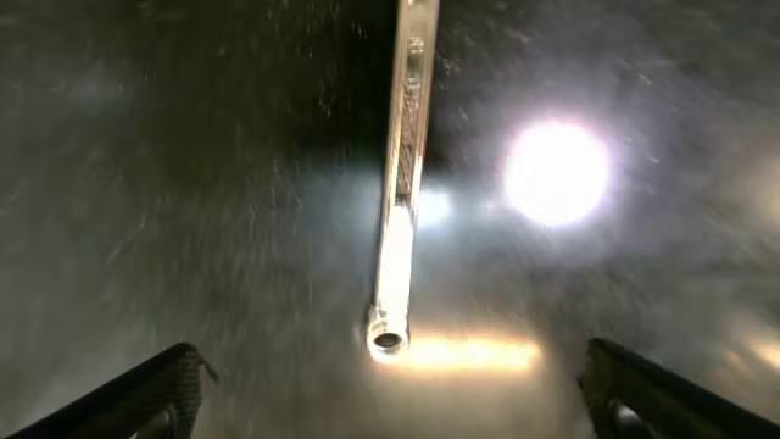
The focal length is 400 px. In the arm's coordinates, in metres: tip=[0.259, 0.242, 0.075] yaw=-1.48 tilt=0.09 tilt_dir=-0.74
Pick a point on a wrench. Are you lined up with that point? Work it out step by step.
Wrench: at (402, 183)
Spot straight below the gripper: (382, 240)
Error right in the image ≈ 0.008 m
Error up in the image ≈ 0.023 m
Image right, in the arm's axes = (cos(yaw), sin(yaw)) = (cos(-1.48), sin(-1.48)) = (0.091, -0.996)
Image up, in the arm's axes = (-sin(yaw), cos(yaw)) = (0.996, 0.091)
Move = error right × image right + error up × image up = 0.008 × (0.091, -0.996) + 0.023 × (0.996, 0.091) = (0.024, -0.006) m
New position = tip + move = (0.259, 0.242) + (0.024, -0.006) = (0.283, 0.236) m
Length of the move = √(0.024² + (-0.006)²) = 0.025 m
Lined up (within 0.02 m)? 0.025 ≥ 0.02, so no
